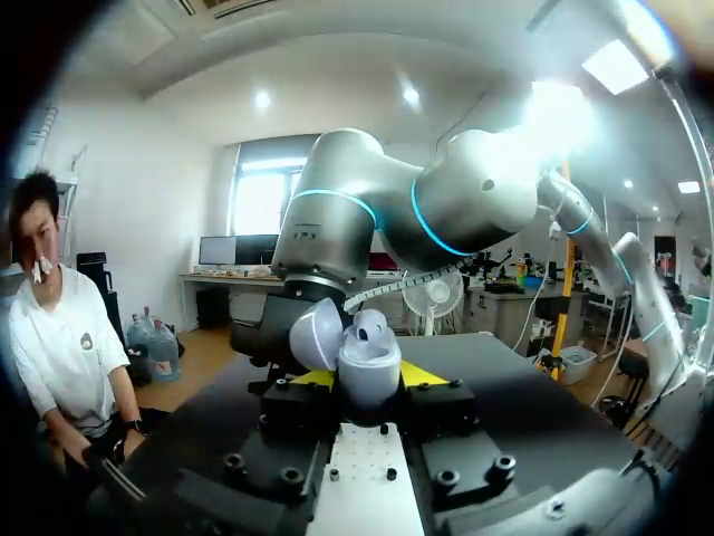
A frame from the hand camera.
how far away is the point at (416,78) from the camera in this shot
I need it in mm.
Roughly 1615 mm.
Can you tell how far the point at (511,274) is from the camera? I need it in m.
Its depth is about 2.478 m.
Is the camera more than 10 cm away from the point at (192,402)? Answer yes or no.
Yes.
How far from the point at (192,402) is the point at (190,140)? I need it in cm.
About 312.4 cm.
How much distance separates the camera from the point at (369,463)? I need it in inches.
Roughly 7.9 in.
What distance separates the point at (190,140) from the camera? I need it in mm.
Depth: 1915 mm.
